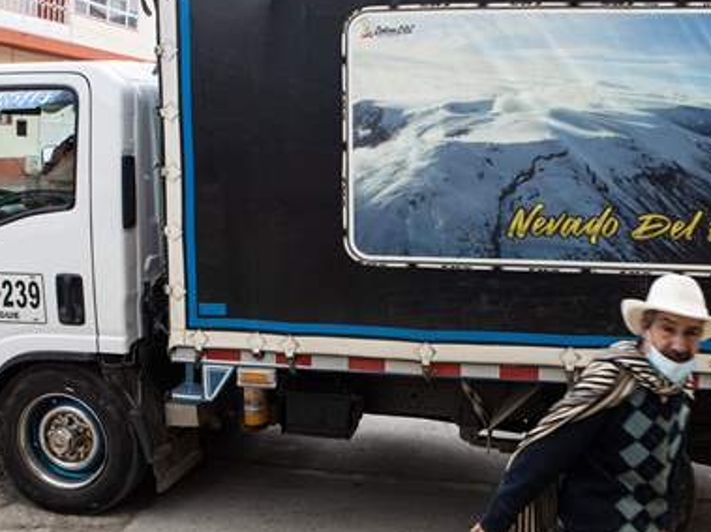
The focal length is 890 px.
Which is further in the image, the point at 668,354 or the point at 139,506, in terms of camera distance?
the point at 139,506

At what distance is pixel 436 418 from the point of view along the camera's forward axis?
4691 mm

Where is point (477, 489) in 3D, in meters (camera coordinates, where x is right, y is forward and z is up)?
(0.75, 5.47, -1.37)

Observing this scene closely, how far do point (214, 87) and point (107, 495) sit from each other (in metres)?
2.27

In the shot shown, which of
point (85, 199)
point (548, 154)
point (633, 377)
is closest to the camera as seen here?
point (633, 377)

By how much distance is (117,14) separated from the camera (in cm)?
2673

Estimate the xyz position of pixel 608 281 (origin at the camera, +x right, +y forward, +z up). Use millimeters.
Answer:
(1117, 3857, -71)

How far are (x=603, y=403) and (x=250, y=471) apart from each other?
3645mm

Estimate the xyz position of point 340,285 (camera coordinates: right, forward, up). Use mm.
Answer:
(-67, 4177, -91)

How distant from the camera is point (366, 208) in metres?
4.09

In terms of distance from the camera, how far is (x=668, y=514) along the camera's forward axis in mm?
2714

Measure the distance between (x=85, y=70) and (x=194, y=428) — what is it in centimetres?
199

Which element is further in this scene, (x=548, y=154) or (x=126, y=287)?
(x=126, y=287)

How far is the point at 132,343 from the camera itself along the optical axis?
470 cm

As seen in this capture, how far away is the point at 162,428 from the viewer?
15.7ft

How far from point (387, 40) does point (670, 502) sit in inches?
91.2

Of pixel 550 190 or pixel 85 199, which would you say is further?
pixel 85 199

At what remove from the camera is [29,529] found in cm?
488

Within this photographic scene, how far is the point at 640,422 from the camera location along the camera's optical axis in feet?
8.28

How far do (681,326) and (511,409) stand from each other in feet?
6.37

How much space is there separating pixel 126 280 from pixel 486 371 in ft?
6.19

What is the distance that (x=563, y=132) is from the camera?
384 centimetres

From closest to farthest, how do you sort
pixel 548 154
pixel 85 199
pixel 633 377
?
pixel 633 377 → pixel 548 154 → pixel 85 199
